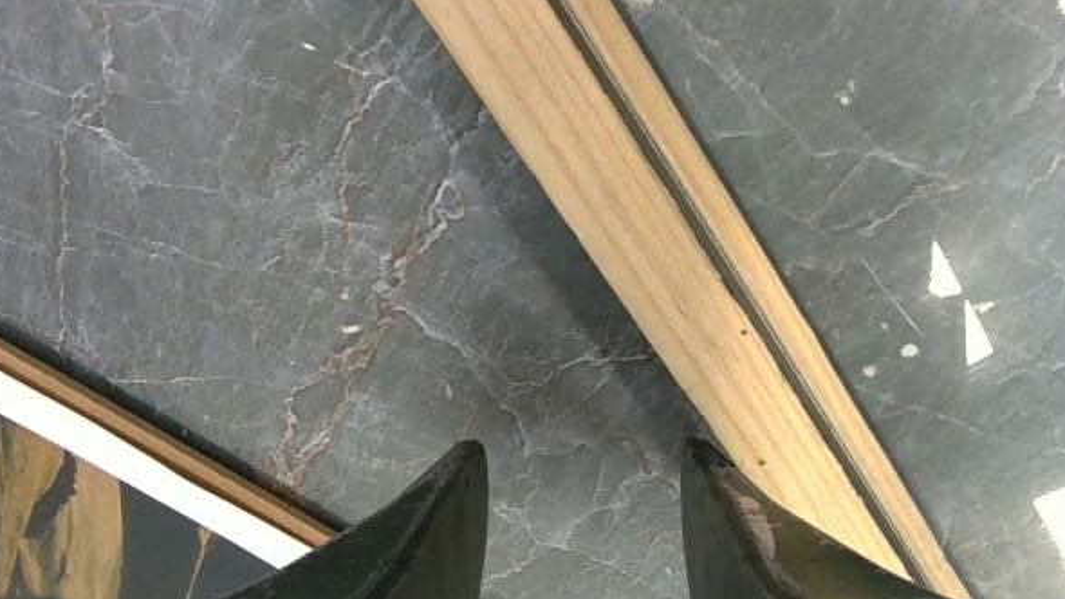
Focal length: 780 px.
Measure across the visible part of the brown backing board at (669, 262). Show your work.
True size ~ 2.4 cm
Edge pixels: (619, 297), (741, 213)
Size in pixels = sqrt((741 - 619)**2 + (297 - 213)**2) = 148 px
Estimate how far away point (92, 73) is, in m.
0.134
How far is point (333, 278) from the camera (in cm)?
14.5
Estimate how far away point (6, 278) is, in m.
0.158
